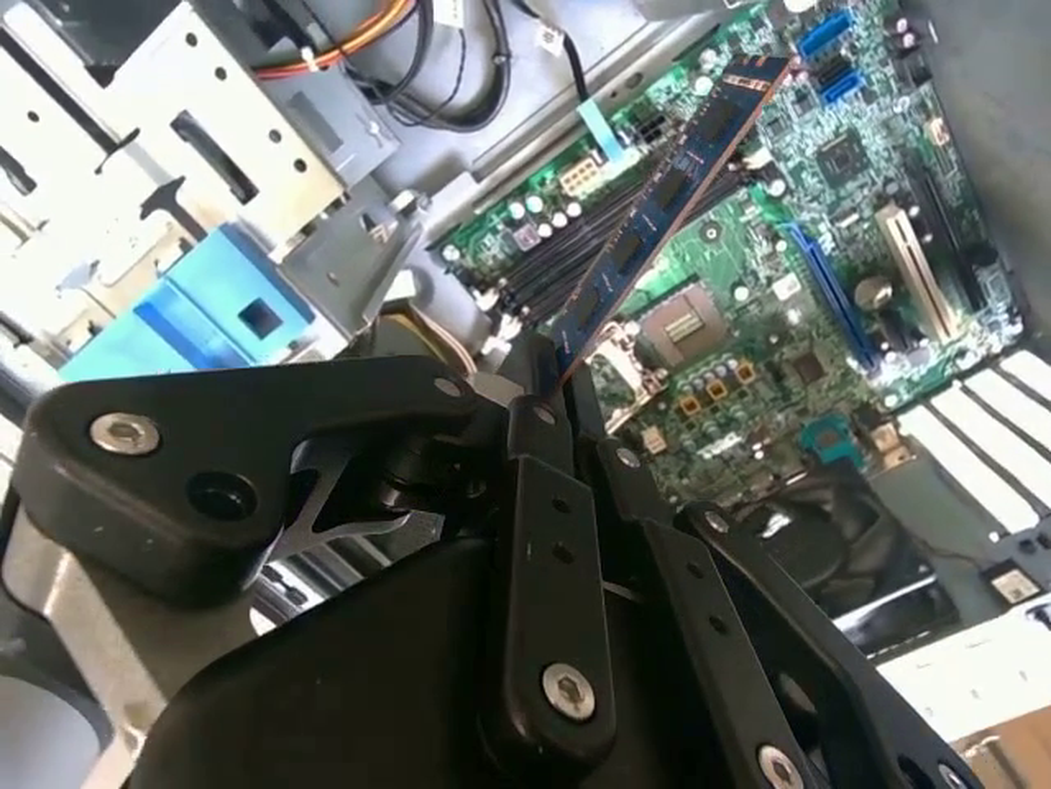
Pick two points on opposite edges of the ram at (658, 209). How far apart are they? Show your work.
Physical size ~ 7.6 cm
Opposite edges: (559, 352), (766, 56)
Apparent size = sqrt((766 - 559)**2 + (352 - 56)**2) = 361 px
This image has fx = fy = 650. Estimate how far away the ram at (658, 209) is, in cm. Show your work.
Distance from the camera = focal length * physical size / apparent size = 650 * 7.6 / 361 = 13.7 cm
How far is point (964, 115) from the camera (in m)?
0.30
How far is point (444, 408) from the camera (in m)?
0.10
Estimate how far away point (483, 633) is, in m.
0.07
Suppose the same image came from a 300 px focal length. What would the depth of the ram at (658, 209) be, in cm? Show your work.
Distance from the camera = focal length * physical size / apparent size = 300 * 7.6 / 361 = 6.3 cm
